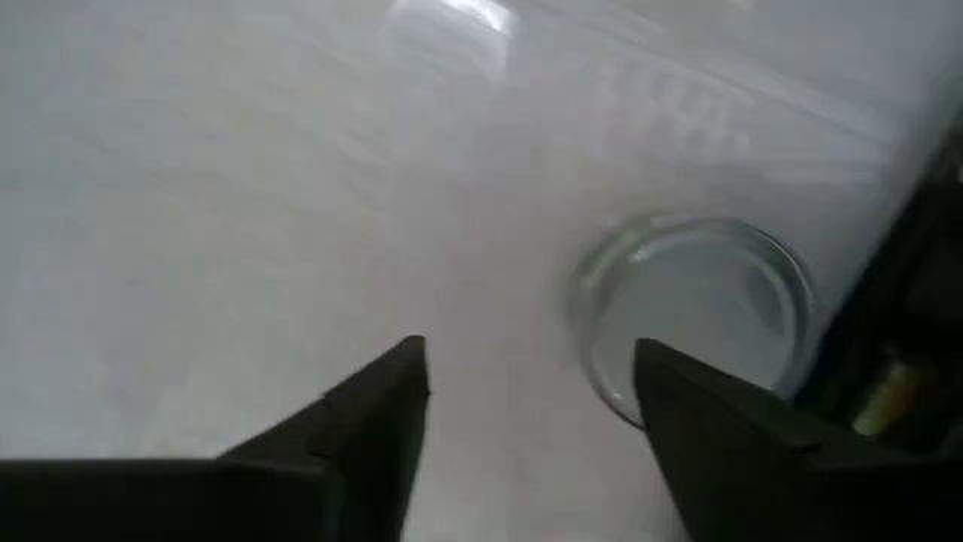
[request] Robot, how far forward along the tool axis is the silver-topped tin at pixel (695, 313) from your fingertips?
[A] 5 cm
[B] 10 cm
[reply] B
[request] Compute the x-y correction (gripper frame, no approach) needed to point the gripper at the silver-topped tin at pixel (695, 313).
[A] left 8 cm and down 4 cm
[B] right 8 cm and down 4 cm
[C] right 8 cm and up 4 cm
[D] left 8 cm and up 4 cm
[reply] B
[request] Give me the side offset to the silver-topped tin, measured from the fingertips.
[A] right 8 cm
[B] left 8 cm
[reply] A
